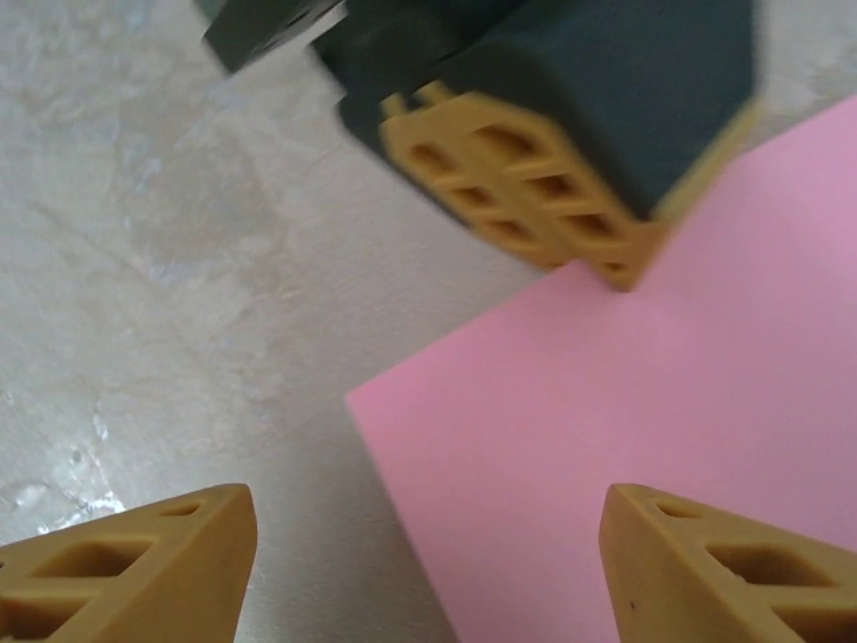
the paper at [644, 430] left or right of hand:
right
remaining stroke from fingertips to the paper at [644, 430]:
0.028 m
